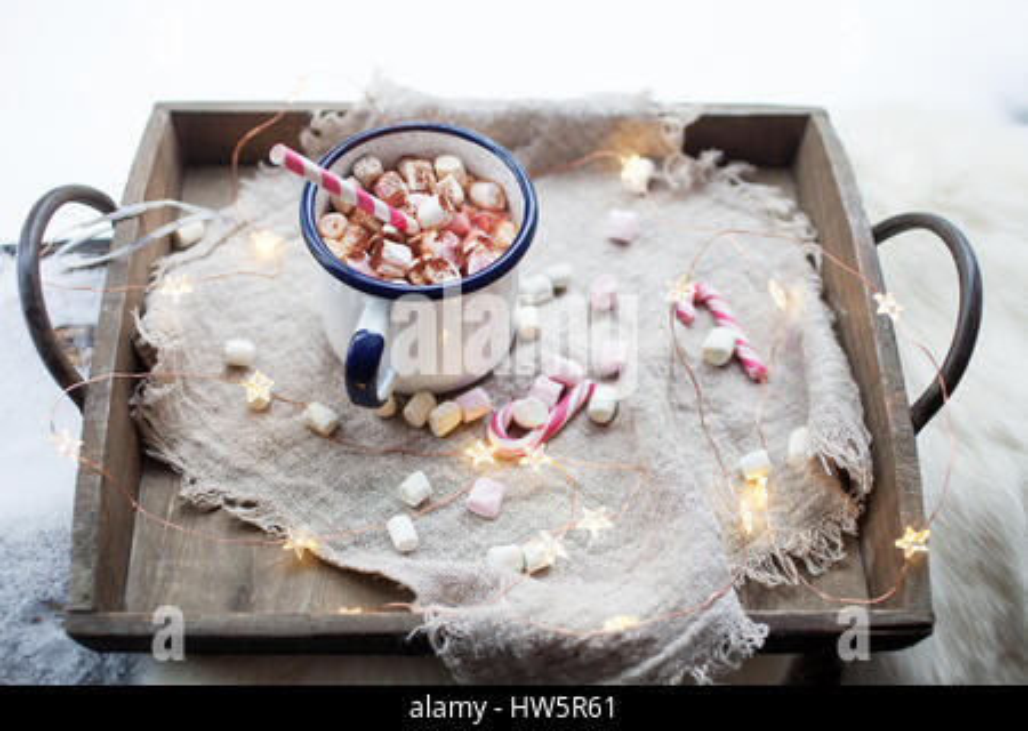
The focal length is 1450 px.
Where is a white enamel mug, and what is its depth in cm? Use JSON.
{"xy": [410, 311], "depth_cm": 55.0}
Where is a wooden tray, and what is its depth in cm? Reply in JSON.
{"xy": [320, 590], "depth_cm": 57.4}
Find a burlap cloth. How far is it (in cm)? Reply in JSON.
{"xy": [645, 432], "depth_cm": 60.2}
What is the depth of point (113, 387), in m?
0.576
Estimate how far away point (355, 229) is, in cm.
57.1
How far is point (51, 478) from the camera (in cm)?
64.7
